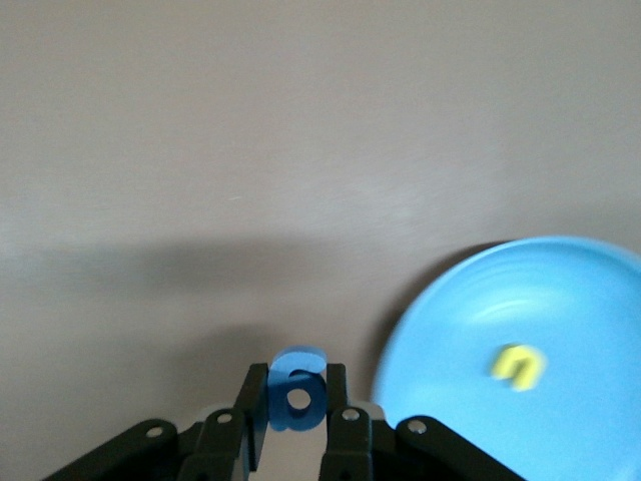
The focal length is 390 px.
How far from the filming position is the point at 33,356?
232mm

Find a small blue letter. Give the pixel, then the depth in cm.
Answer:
[295, 387], 14.5 cm

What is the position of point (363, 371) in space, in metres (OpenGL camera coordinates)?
(0.025, -0.080, -0.239)

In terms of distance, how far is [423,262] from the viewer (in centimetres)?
23.9

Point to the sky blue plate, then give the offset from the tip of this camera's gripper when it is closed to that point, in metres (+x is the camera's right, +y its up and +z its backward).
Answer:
[561, 300], offset (0.155, 0.025, -0.069)

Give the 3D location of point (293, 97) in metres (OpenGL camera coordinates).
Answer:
(-0.018, 0.088, -0.237)

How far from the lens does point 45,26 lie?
0.231 metres

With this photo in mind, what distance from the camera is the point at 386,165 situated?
239 mm

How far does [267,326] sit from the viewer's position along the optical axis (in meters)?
0.237

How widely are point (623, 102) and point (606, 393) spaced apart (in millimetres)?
181

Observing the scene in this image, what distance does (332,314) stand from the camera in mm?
238

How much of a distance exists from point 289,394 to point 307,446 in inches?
3.98

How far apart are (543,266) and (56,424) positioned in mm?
307

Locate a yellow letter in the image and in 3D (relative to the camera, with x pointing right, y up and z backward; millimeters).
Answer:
[516, 367], at (116, -75, -231)

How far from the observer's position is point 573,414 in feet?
0.769

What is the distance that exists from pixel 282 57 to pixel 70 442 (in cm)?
26.8

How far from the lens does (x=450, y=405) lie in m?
0.233
